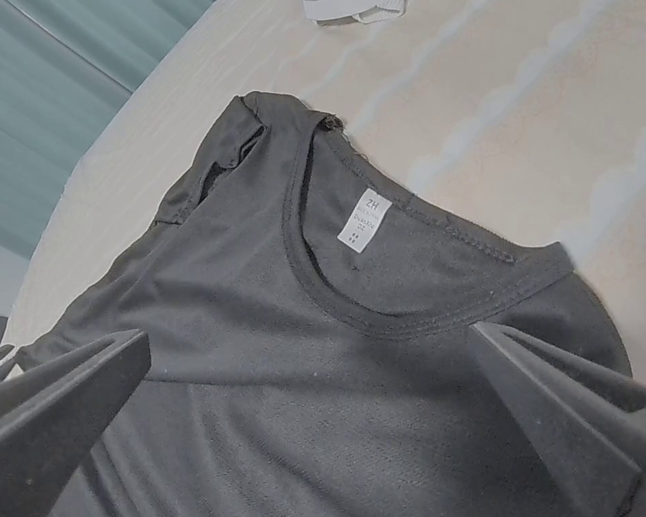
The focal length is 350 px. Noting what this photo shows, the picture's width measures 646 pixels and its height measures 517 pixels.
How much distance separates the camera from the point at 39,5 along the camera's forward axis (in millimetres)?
965

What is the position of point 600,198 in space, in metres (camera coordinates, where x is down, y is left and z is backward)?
(-0.017, -0.109, -0.117)

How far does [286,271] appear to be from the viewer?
0.208 m

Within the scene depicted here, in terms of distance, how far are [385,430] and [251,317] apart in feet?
0.328

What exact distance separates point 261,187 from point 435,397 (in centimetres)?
18.5

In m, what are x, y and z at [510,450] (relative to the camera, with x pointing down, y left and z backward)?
(0.067, -0.062, -0.110)

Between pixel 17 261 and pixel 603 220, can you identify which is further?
pixel 17 261

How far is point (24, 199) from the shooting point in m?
1.737

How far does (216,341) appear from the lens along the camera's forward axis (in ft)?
0.714

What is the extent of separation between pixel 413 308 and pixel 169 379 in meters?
0.185

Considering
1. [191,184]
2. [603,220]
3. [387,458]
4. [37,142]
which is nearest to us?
[603,220]

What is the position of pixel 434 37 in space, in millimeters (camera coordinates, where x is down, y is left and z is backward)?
(-149, -82, -207)

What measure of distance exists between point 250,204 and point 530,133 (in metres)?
0.191

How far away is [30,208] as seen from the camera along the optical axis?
180.5 centimetres

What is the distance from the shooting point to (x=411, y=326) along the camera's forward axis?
0.148m

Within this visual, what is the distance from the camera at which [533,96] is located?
0.148 metres

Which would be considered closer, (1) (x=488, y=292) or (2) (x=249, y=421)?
(1) (x=488, y=292)

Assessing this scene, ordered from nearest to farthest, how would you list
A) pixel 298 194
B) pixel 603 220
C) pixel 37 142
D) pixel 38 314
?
pixel 603 220 → pixel 298 194 → pixel 38 314 → pixel 37 142

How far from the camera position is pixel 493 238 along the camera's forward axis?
142 mm

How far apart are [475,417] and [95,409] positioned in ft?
0.387

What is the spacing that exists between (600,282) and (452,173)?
8.5cm

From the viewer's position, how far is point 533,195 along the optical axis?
0.137m

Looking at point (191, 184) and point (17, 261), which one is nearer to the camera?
point (191, 184)
